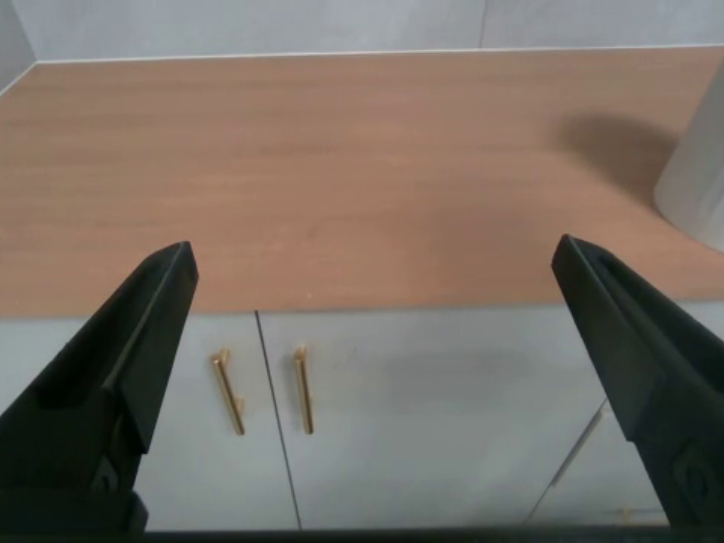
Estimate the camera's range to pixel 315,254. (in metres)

0.464m.

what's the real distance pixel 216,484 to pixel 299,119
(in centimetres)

58.0cm.

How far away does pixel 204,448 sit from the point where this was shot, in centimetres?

66.0cm.

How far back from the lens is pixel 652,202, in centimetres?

53.6cm.

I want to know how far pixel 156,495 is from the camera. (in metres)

0.805m.

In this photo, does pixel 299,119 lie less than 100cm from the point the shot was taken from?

Yes.

